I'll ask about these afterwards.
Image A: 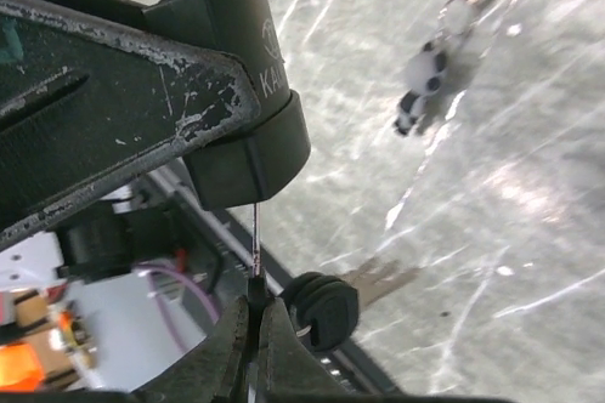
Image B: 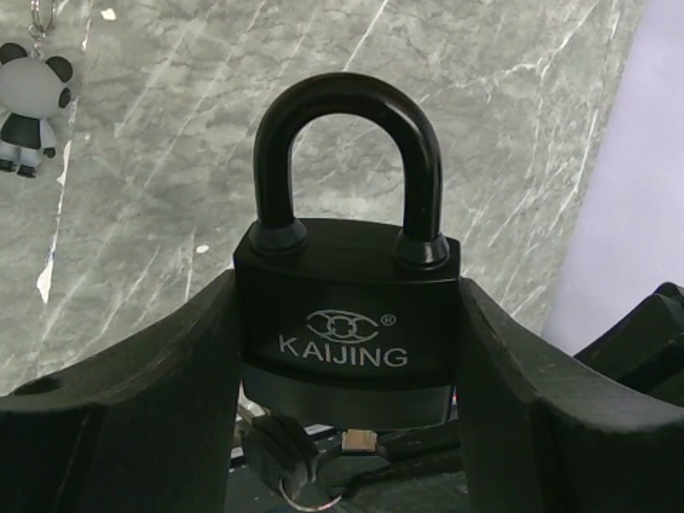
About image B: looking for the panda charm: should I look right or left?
left
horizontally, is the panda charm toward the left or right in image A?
right
